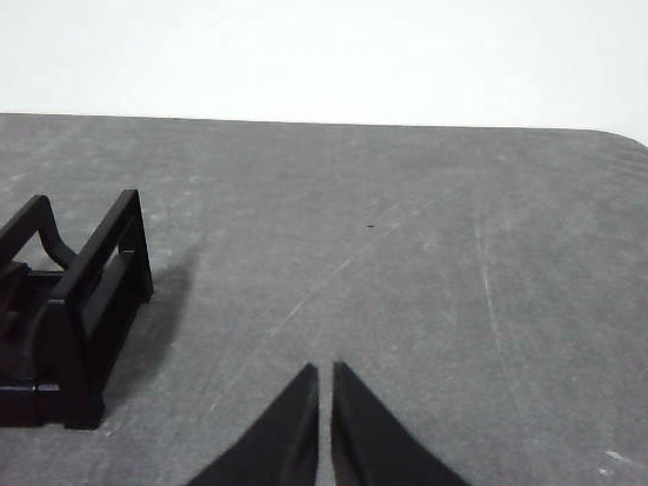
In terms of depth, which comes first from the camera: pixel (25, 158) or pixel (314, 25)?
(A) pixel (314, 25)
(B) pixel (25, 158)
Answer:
B
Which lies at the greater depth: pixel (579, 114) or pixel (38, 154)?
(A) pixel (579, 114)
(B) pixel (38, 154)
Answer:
A
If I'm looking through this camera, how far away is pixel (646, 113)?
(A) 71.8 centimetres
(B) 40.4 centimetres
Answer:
A
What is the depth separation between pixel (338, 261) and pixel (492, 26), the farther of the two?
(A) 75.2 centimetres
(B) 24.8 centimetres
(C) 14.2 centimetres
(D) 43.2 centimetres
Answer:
B
